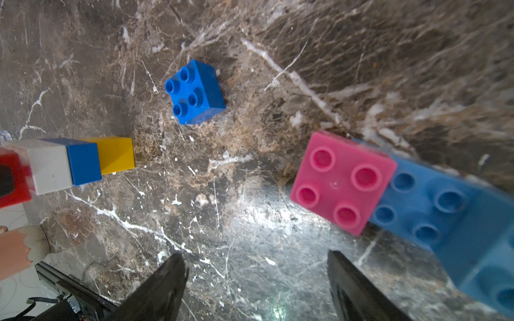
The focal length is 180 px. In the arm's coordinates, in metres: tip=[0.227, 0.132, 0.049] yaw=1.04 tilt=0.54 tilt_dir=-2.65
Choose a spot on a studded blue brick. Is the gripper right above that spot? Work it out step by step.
Studded blue brick: at (193, 89)
Going straight down, the gripper lands at: (283, 223)
Error right in the picture ≈ -0.059 m
Error up in the picture ≈ 0.088 m
Picture right, in the arm's axes = (cos(yaw), sin(yaw)) = (cos(1.04), sin(1.04)) = (0.506, 0.862)
Picture up, in the arm's axes = (-sin(yaw), cos(yaw)) = (-0.862, 0.506)
Move = error right · picture right + error up · picture up = -0.059 · (0.506, 0.862) + 0.088 · (-0.862, 0.506) = (-0.106, -0.006) m
Target = tip + move = (0.227, 0.132) + (-0.106, -0.006) = (0.121, 0.126) m
Distance to move = √((-0.106)² + (-0.006)²) = 0.106 m
Lined up (within 0.02 m)? 0.106 ≥ 0.02, so no
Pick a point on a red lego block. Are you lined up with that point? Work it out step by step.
Red lego block: at (345, 173)
Going straight down, the gripper lands at: (283, 223)
Error right in the picture ≈ 0.038 m
Error up in the picture ≈ 0.050 m
Picture right, in the arm's axes = (cos(yaw), sin(yaw)) = (cos(1.04), sin(1.04)) = (0.506, 0.862)
Picture up, in the arm's axes = (-sin(yaw), cos(yaw)) = (-0.862, 0.506)
Move = error right · picture right + error up · picture up = 0.038 · (0.506, 0.862) + 0.050 · (-0.862, 0.506) = (-0.024, 0.058) m
Target = tip + move = (0.227, 0.132) + (-0.024, 0.058) = (0.203, 0.190) m
Distance to move = √((-0.024)² + 0.058²) = 0.063 m
Lined up (within 0.02 m)? 0.063 ≥ 0.02, so no
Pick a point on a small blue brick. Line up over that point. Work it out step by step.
Small blue brick: at (425, 201)
Going straight down, the gripper lands at: (283, 223)
Error right in the picture ≈ 0.069 m
Error up in the picture ≈ 0.037 m
Picture right, in the arm's axes = (cos(yaw), sin(yaw)) = (cos(1.04), sin(1.04)) = (0.506, 0.862)
Picture up, in the arm's axes = (-sin(yaw), cos(yaw)) = (-0.862, 0.506)
Move = error right · picture right + error up · picture up = 0.069 · (0.506, 0.862) + 0.037 · (-0.862, 0.506) = (0.003, 0.078) m
Target = tip + move = (0.227, 0.132) + (0.003, 0.078) = (0.230, 0.210) m
Distance to move = √(0.003² + 0.078²) = 0.078 m
Already lined up (within 0.02 m)? 0.078 ≥ 0.02, so no
